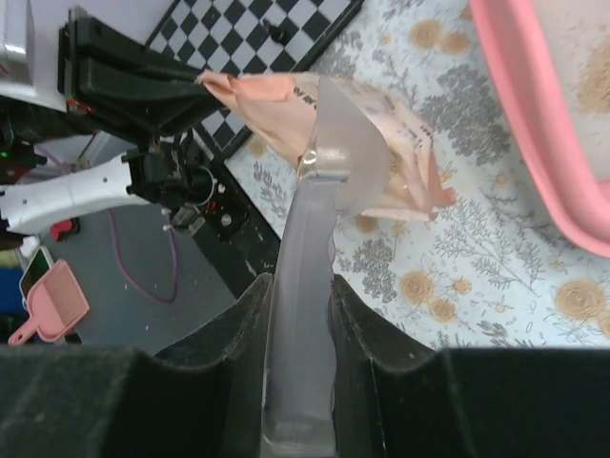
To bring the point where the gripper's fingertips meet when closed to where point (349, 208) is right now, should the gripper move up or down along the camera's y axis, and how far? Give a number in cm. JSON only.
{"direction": "up", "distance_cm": 3.1}

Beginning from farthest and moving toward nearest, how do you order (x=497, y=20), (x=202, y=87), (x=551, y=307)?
(x=551, y=307) → (x=497, y=20) → (x=202, y=87)

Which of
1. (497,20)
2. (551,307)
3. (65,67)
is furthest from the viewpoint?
(551,307)

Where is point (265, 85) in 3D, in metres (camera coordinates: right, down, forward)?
(-0.026, -0.097, 0.245)

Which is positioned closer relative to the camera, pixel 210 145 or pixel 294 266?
pixel 294 266

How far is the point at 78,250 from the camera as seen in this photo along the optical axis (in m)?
0.798

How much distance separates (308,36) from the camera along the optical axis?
21.14 inches

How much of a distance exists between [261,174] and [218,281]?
191 millimetres

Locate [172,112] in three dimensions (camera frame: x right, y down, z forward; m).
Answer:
(-0.112, -0.103, 0.316)

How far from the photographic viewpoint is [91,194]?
0.509 metres

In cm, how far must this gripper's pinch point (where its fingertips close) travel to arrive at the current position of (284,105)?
15.7

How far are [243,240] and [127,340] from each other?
13.11 inches

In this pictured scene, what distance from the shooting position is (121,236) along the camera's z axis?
28.97 inches

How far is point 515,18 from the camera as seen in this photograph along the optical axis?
12.16 inches

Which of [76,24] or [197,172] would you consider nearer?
[76,24]

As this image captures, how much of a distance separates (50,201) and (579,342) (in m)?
0.662

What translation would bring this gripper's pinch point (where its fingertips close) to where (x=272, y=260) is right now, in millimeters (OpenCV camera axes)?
(-50, 22, 427)

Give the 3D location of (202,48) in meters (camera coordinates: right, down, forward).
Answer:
(-0.175, -0.314, 0.631)

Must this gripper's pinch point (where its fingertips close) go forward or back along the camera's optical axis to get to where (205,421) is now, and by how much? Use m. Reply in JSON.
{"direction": "back", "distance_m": 0.092}

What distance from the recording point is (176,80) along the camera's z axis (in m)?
0.300

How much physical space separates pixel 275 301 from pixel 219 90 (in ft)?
0.665

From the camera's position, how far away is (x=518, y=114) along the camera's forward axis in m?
0.356

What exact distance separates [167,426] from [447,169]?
47.2 centimetres

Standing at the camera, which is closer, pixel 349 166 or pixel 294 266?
pixel 294 266

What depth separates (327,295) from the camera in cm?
13.7

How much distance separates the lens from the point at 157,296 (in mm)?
683

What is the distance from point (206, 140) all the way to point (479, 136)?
0.412 metres
